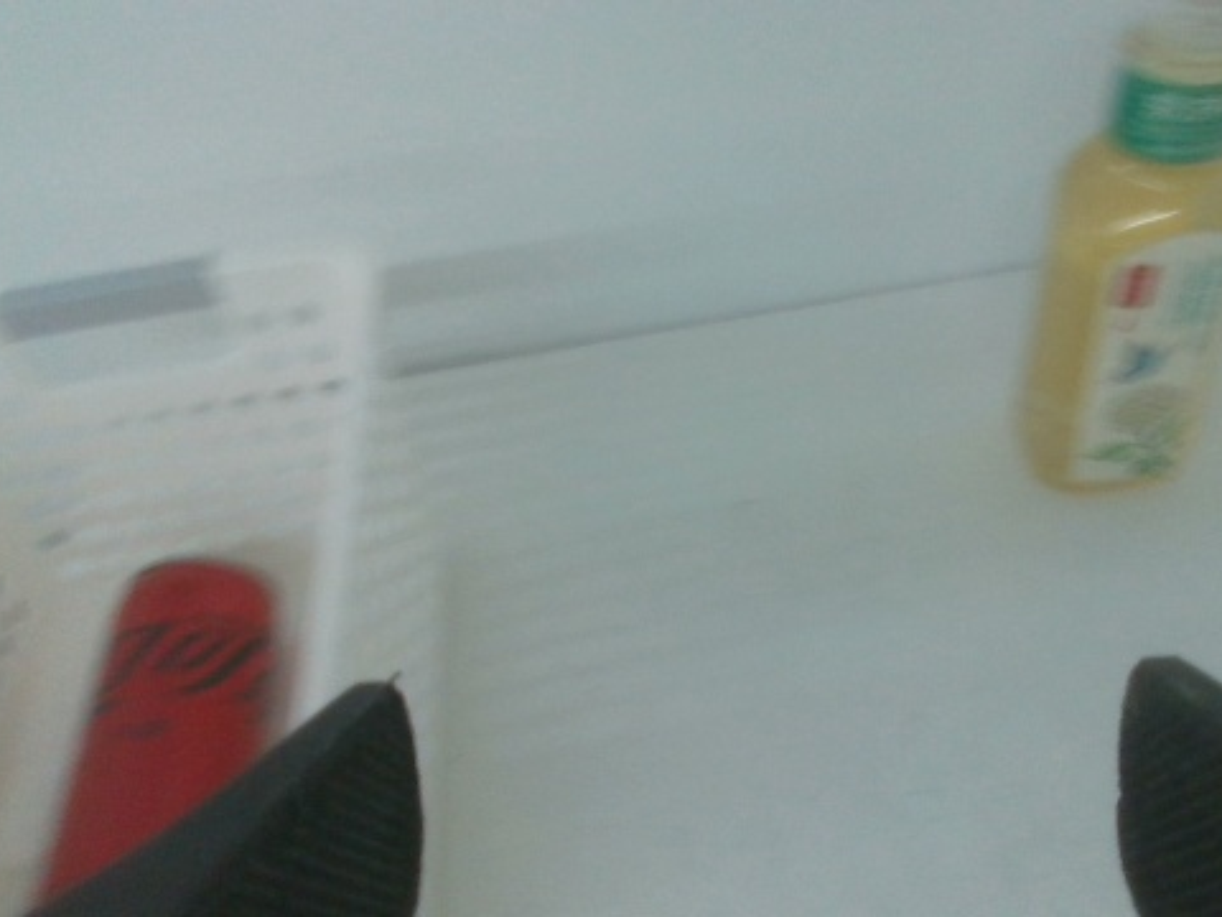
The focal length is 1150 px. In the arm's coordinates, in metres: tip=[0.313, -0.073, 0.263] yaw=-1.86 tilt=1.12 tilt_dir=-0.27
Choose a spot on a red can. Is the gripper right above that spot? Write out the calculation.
Red can: pixel (182, 704)
Spot straight below the gripper: below the image
Gap right in the image ≈ -0.190 m
Gap up in the image ≈ 0.133 m
Image right, in the arm's axes = (cos(yaw), sin(yaw)) = (cos(-1.86), sin(-1.86)) = (-0.285, -0.958)
Image up, in the arm's axes = (-sin(yaw), cos(yaw)) = (0.958, -0.285)
Move = gap right * image right + gap up * image up = -0.190 * (-0.285, -0.958) + 0.133 * (0.958, -0.285) = (0.182, 0.144) m
New position = tip + move = (0.313, -0.073) + (0.182, 0.144) = (0.495, 0.071) m
Distance to move = sqrt(0.182^2 + 0.144^2) = 0.232 m
Lined up (within 0.02 m)? 0.232 >= 0.02, so no
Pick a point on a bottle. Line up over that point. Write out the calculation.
Bottle: pixel (1159, 205)
Spot straight below the gripper: below the image
Gap right in the image ≈ 0.119 m
Gap up in the image ≈ 0.228 m
Image right, in the arm's axes = (cos(yaw), sin(yaw)) = (cos(-1.86), sin(-1.86)) = (-0.285, -0.958)
Image up, in the arm's axes = (-sin(yaw), cos(yaw)) = (0.958, -0.285)
Move = gap right * image right + gap up * image up = 0.119 * (-0.285, -0.958) + 0.228 * (0.958, -0.285) = (0.185, -0.179) m
New position = tip + move = (0.313, -0.073) + (0.185, -0.179) = (0.498, -0.252) m
Distance to move = sqrt(0.185^2 + (-0.179)^2) = 0.257 m
Lined up before the move (within 0.02 m)? 0.257 >= 0.02, so no
